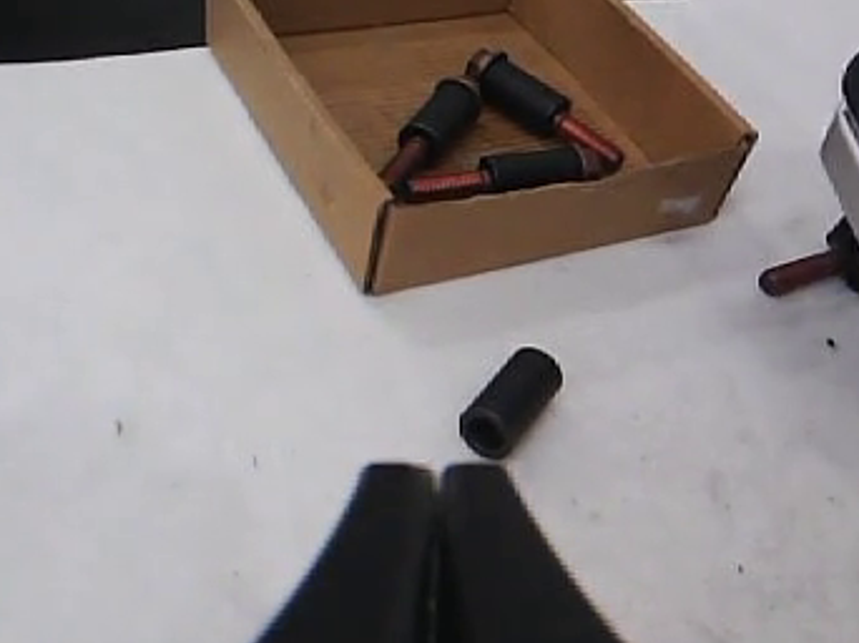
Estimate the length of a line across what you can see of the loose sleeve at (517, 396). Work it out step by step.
Real span ≈ 3.7 cm
Edges: (473, 449), (551, 357)
Span in pixels = √((551 - 473)² + (449 - 357)²) = 121 px
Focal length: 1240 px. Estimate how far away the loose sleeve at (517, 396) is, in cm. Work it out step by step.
Distance = focal length · real span / span in pixels = 1240 · 3.7 / 121 = 37.9 cm
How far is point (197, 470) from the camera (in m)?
0.34
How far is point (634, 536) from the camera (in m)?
0.35
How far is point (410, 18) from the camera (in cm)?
53.1
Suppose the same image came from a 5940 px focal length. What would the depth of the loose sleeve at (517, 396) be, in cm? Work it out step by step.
Distance = focal length · real span / span in pixels = 5940 · 3.7 / 121 = 181.6 cm
